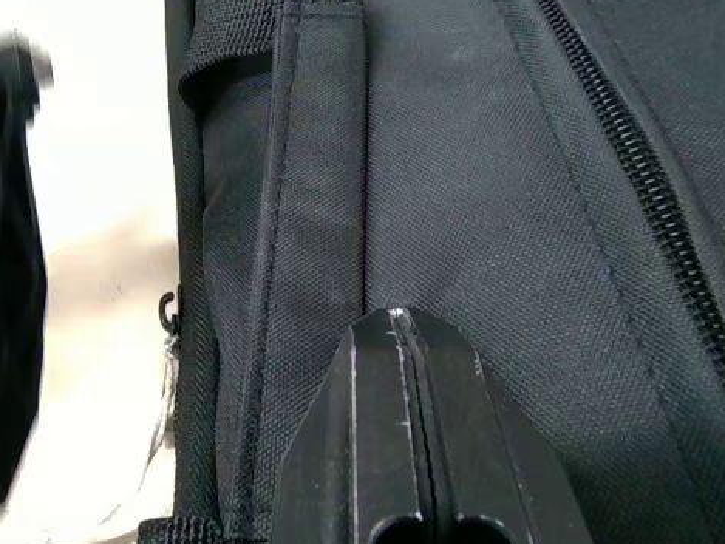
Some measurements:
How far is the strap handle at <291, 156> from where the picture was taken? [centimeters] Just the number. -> 12
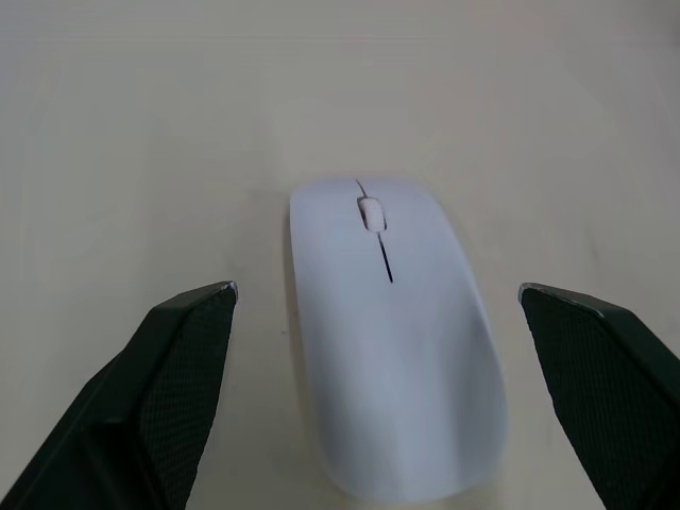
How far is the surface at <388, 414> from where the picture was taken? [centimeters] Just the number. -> 10
